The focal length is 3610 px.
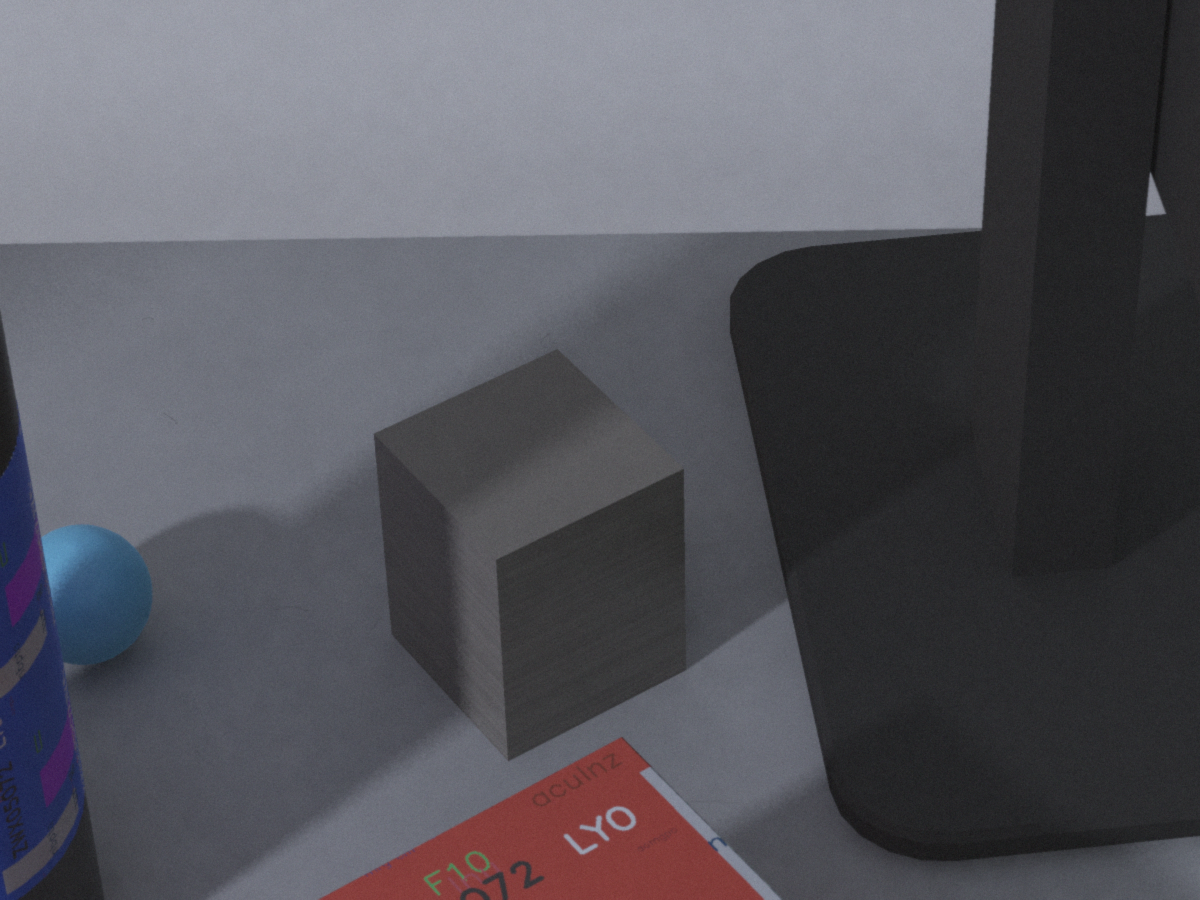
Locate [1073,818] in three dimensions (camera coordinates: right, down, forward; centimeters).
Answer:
(10.9, 8.5, 83.2)

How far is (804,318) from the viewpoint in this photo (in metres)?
0.967

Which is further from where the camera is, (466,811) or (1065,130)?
(466,811)

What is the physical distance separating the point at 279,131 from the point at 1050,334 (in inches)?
71.11

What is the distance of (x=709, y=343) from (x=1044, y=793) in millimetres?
190

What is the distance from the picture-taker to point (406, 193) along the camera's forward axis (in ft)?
8.350

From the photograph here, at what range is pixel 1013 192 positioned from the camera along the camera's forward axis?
842 millimetres

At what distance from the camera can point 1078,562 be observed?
2.922 ft

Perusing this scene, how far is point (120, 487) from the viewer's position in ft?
3.079

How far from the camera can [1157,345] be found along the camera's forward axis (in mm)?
955

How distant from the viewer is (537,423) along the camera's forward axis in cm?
85.2

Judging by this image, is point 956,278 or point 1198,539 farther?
point 956,278

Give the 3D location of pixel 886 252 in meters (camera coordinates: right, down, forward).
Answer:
(0.078, -0.054, 0.987)

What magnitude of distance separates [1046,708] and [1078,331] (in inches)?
3.59

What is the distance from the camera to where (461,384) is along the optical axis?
0.966 metres

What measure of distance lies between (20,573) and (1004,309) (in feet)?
0.847

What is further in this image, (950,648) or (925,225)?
(925,225)
